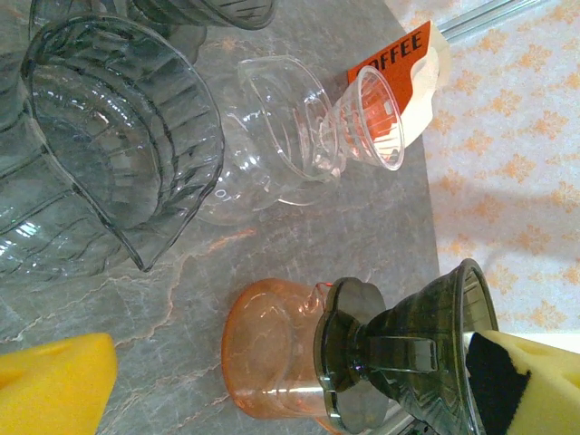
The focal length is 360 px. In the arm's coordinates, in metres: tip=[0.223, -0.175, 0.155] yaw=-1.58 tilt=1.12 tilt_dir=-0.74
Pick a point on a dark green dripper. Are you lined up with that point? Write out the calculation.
Dark green dripper: pixel (401, 353)
Going straight down, the gripper lands at: (60, 337)
Offset right in the image ≈ 0.095 m
Offset up in the image ≈ -0.008 m
Image right, in the arm's axes = (cos(yaw), sin(yaw)) = (cos(-1.58), sin(-1.58)) = (-0.009, -1.000)
Image up, in the arm's axes = (-sin(yaw), cos(yaw)) = (1.000, -0.009)
Move = offset right × image right + offset up × image up = 0.095 × (-0.009, -1.000) + (-0.008) × (1.000, -0.009) = (-0.009, -0.095) m
Target = tip + move = (0.223, -0.175) + (-0.009, -0.095) = (0.214, -0.270) m
Length of the move = √((-0.009)² + (-0.095)²) = 0.095 m
Lined up (within 0.02 m)? 0.095 ≥ 0.02, so no
